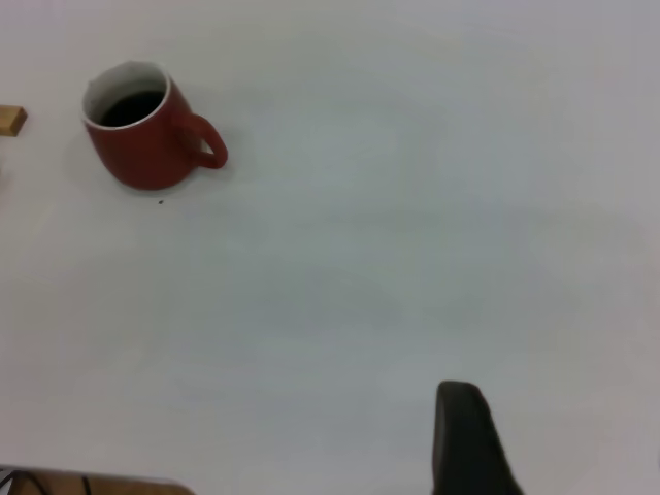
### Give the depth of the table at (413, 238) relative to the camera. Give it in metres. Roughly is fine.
0.55 metres

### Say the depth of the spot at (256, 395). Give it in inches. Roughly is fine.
19 inches

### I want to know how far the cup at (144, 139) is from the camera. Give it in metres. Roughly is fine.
0.54 metres

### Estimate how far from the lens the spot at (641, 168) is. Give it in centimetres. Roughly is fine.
57 centimetres

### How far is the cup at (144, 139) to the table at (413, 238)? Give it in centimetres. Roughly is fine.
24 centimetres

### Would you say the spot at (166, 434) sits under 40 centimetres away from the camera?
no

